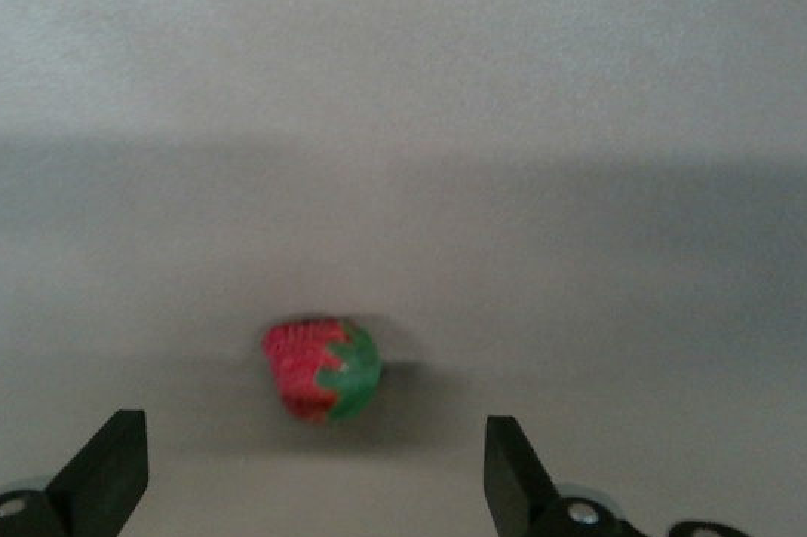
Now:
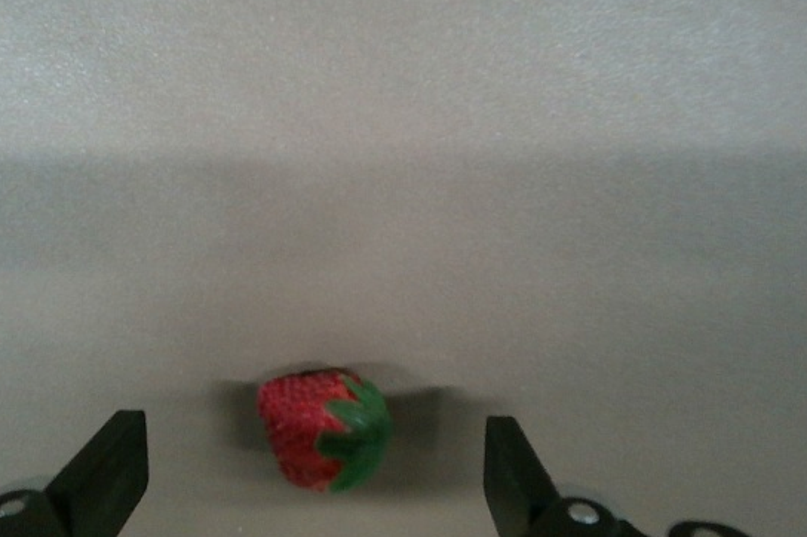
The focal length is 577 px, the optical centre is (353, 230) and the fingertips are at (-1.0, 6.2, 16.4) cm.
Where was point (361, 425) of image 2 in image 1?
[355, 364]
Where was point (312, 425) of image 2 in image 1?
[312, 362]
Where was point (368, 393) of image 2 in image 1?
[363, 338]
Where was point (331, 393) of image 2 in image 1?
[330, 337]
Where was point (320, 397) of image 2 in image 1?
[319, 340]
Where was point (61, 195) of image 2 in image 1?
[84, 169]
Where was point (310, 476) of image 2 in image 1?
[308, 408]
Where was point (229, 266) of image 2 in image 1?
[241, 237]
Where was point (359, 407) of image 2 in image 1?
[354, 349]
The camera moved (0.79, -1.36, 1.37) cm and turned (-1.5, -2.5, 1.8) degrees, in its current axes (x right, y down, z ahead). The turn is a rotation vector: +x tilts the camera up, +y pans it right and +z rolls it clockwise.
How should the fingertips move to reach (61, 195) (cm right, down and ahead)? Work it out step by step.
Match in image 1: (84, 169)
Lens distortion: small
With the camera's turn undone = (84, 169) rotated by (1.5, 2.5, -1.8) degrees = (111, 163)
Parallax in x = 111 - 61 = 50 px
Pixels from centre = 111 - 353 = -242 px
Depth = (focal length * move right - pixels from centre * move ahead) / parallax = (577 * 0.79 - (-242) * 1.37) / 50 = (455.83 - (-331.54)) / 50 = 787.37 / 50 = 15.7 cm
Right of the camera = (x - centre x) * depth / focal length = (61 - 353) * 15.7 / 577 = -7.9 cm
Down from the camera = (y - centre y) * depth / focal length = (195 - 230) * 15.7 / 577 = -1.0 cm
Offset = (right, down, depth) - fingertips = (-7.9, -1.0, 15.7) - (-1.0, 6.2, 16.4) = (-6.9, -7.2, -0.7) cm
Would closing now pinch that exact spot? no
